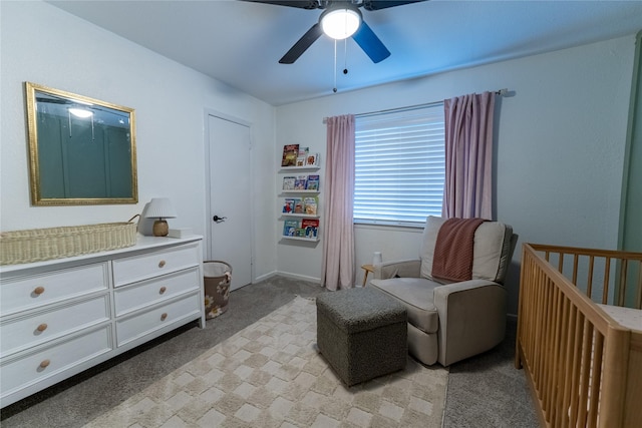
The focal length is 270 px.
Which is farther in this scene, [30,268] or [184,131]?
[184,131]

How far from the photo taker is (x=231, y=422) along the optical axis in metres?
1.34

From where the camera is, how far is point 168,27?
1.93 meters

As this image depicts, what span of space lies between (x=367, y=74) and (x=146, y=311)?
2.79 m

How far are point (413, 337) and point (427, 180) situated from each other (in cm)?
160

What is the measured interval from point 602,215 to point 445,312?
167 cm

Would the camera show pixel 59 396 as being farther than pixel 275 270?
No

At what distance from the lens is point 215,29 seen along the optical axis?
1936 mm

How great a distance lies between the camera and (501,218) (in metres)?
2.49

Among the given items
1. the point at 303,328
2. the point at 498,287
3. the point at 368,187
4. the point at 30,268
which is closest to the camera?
the point at 30,268

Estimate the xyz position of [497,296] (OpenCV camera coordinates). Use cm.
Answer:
(123, 57, 186)

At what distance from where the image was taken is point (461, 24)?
1862 millimetres

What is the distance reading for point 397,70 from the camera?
257 centimetres

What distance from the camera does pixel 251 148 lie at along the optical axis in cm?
331

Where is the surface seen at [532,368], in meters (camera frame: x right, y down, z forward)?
(1.17, 0.85, 1.47)

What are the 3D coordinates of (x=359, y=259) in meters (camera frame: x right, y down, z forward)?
(0.46, 0.54, 3.18)

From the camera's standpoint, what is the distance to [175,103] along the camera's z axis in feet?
8.07

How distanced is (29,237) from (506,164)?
3402mm

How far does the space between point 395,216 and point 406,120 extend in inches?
40.7

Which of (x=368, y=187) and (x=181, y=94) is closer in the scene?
(x=181, y=94)

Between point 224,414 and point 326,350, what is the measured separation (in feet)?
2.25

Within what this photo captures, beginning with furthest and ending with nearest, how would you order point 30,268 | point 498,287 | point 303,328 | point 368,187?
point 368,187
point 303,328
point 498,287
point 30,268

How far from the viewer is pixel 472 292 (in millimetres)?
1755
